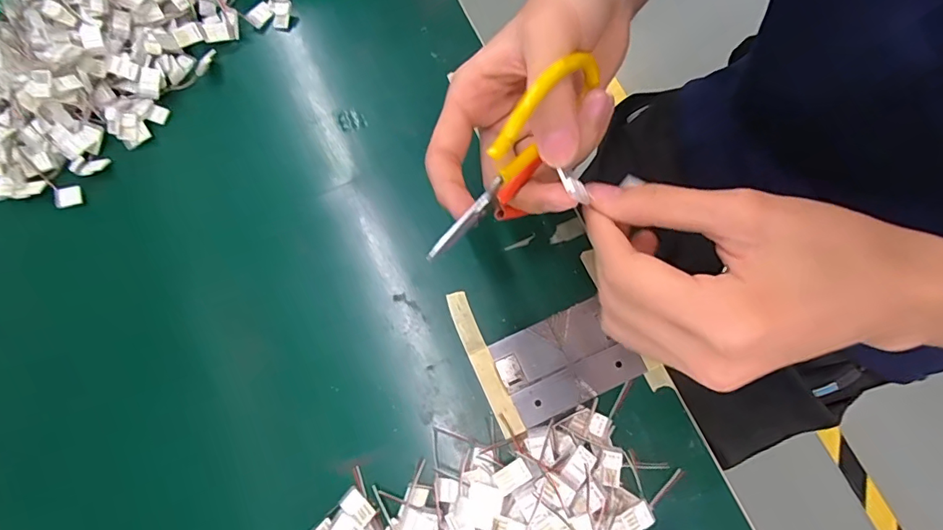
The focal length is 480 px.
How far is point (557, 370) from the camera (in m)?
0.267
